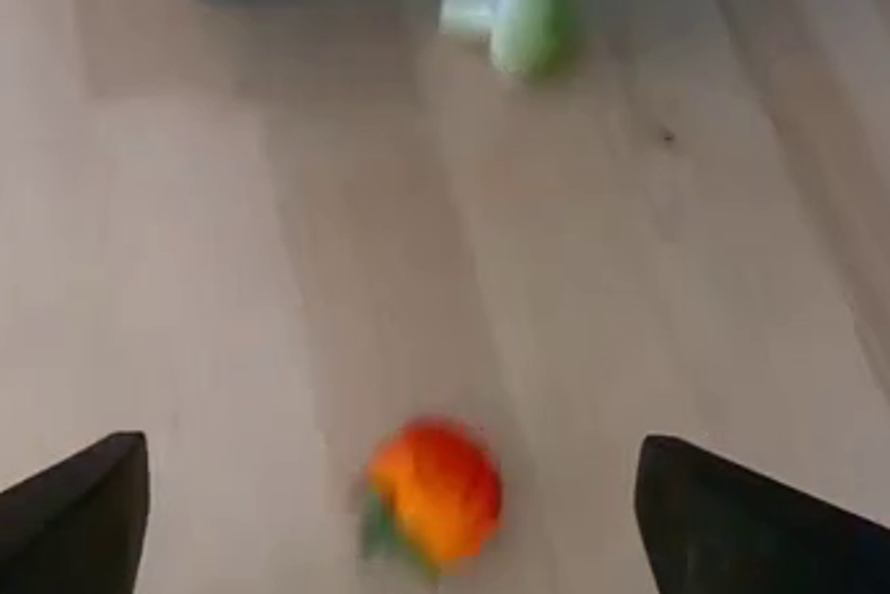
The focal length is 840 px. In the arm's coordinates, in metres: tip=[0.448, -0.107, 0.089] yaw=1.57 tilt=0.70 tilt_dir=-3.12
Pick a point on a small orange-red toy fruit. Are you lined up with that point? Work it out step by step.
Small orange-red toy fruit: at (434, 491)
Going straight down, the gripper lands at: (375, 547)
Gap right in the image ≈ 0.012 m
Gap up in the image ≈ 0.009 m
Image right, in the arm's axes = (cos(yaw), sin(yaw)) = (cos(1.57), sin(1.57)) = (0.001, 1.000)
Image up, in the arm's axes = (-sin(yaw), cos(yaw)) = (-1.000, 0.001)
Move = gap right * image right + gap up * image up = 0.012 * (0.001, 1.000) + 0.009 * (-1.000, 0.001) = (-0.009, 0.012) m
Goal = tip + move = (0.448, -0.107) + (-0.009, 0.012) = (0.439, -0.095) m
Distance to move = sqrt((-0.009)^2 + 0.012^2) = 0.015 m
Lined up (within 0.02 m)? 0.015 < 0.02, so yes
